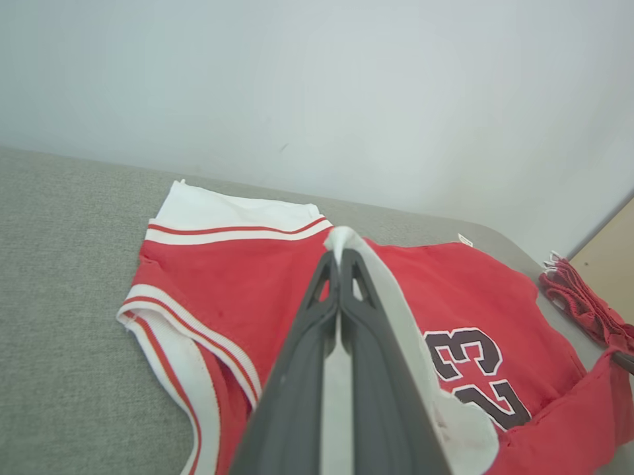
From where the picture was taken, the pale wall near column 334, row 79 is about 49.9cm away.
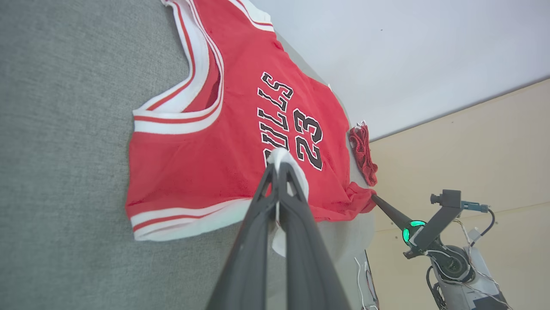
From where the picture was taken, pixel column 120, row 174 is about 15.5cm away.
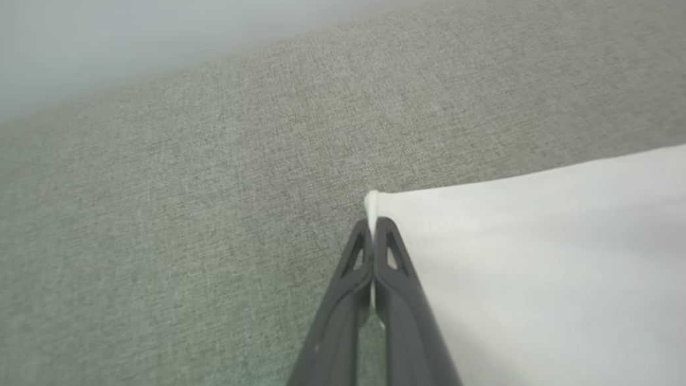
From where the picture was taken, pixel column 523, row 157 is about 12.3cm away.
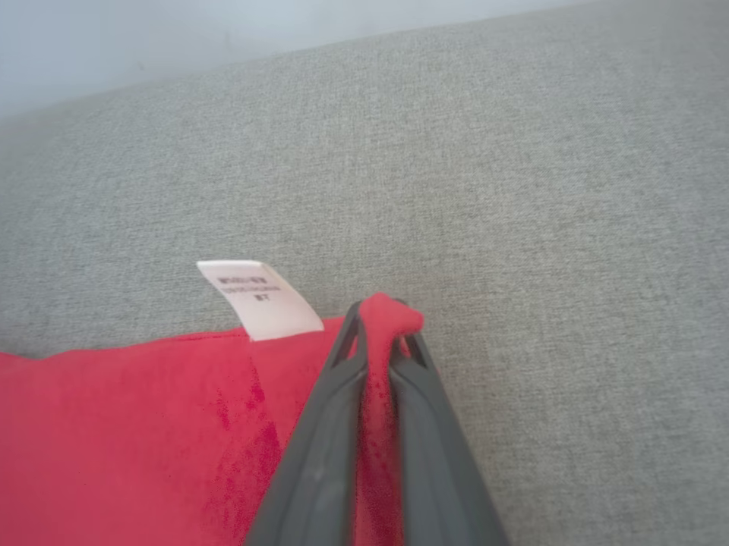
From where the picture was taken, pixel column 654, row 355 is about 11.7cm away.
